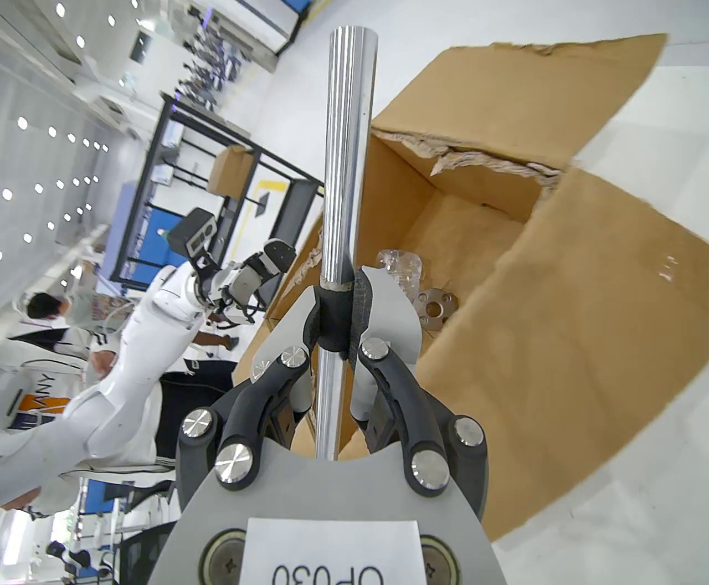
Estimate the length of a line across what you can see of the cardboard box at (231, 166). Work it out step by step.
Actual span ≈ 23.2 cm
Edge pixels: (222, 196), (239, 145)
Span in pixels = sqrt((239 - 222)^2 + (196 - 145)^2) = 54 px
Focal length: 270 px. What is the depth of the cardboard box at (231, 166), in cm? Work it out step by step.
Depth = focal length * actual span / span in pixels = 270 * 23.2 / 54 = 116.0 cm
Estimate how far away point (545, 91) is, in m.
0.182
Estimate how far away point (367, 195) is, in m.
0.356
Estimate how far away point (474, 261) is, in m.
0.339
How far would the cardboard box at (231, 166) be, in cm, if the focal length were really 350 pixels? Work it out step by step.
Depth = focal length * actual span / span in pixels = 350 * 23.2 / 54 = 150.4 cm
